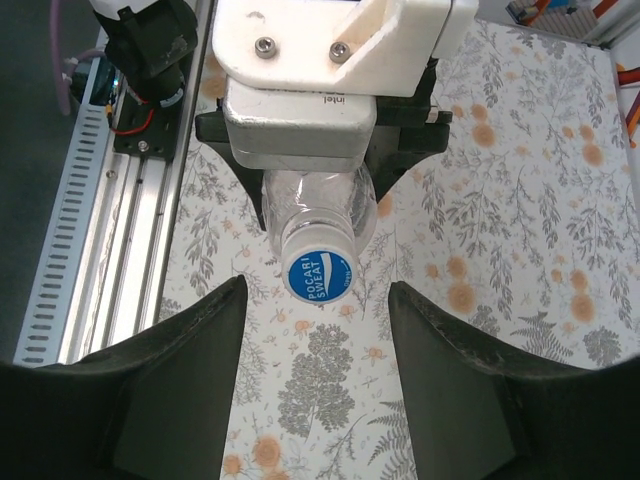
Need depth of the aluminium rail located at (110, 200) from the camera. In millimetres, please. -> Roughly 465 millimetres
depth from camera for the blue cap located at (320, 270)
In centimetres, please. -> Roughly 15.1 centimetres
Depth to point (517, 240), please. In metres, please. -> Roughly 0.574 metres
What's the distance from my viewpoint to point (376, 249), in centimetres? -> Roughly 52.1 centimetres
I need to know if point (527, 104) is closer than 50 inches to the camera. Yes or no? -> Yes
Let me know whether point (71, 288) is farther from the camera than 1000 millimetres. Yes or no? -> No
